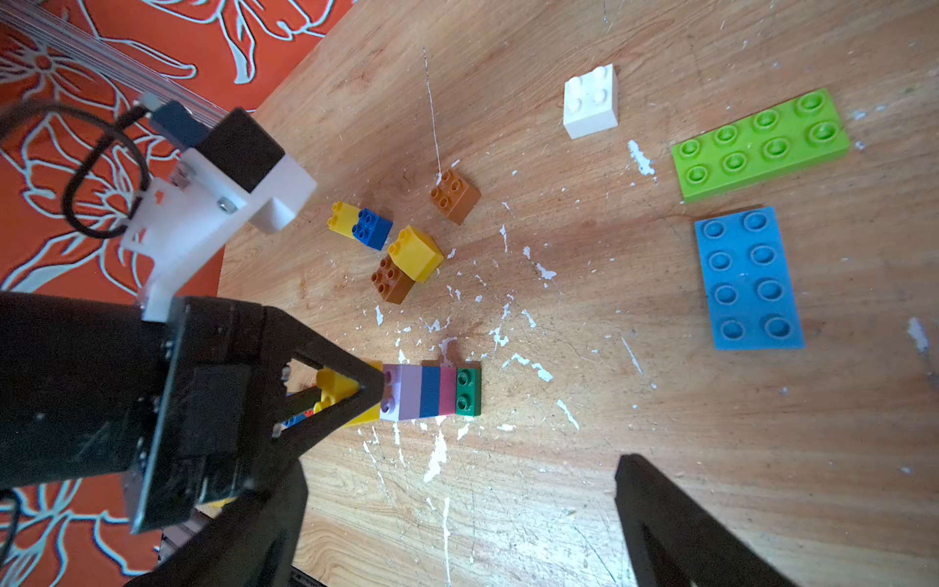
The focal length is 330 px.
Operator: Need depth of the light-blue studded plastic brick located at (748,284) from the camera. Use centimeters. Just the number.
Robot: 16.0
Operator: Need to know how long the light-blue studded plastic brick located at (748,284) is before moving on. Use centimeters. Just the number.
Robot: 6.4
